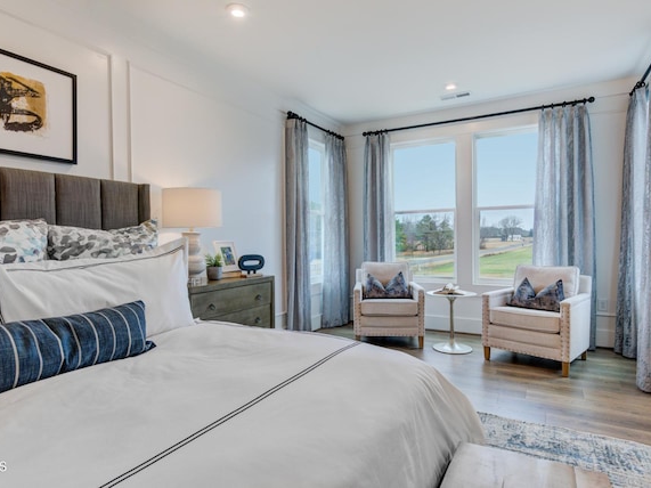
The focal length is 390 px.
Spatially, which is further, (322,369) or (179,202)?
(179,202)

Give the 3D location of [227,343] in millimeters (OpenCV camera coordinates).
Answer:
(-370, 378, 1489)

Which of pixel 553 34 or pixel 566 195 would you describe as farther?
pixel 566 195

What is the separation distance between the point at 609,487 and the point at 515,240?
3793mm

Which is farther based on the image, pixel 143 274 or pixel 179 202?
pixel 179 202

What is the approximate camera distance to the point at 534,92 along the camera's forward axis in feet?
13.9

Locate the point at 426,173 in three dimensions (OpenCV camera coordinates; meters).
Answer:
(1.32, -0.91, 5.04)

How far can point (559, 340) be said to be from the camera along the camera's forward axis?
3.17m

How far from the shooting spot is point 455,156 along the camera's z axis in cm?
479

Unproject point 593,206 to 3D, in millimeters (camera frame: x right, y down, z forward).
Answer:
(2713, -375, 3897)

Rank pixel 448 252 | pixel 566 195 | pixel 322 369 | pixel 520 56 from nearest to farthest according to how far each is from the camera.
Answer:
pixel 322 369 → pixel 520 56 → pixel 566 195 → pixel 448 252

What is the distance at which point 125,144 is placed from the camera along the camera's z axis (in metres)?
2.73

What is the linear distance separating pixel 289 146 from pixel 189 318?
112 inches

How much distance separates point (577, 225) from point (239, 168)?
3.42 meters

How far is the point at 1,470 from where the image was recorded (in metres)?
0.69

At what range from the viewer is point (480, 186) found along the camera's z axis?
4693 millimetres

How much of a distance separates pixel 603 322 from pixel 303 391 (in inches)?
165

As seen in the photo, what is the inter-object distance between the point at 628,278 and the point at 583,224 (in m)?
0.65

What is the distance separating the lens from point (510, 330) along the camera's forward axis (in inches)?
136

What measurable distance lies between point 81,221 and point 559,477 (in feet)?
8.27

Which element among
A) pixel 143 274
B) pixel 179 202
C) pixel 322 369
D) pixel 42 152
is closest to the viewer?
pixel 322 369

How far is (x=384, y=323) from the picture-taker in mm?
4038

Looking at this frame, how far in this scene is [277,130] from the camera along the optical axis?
4.25 metres
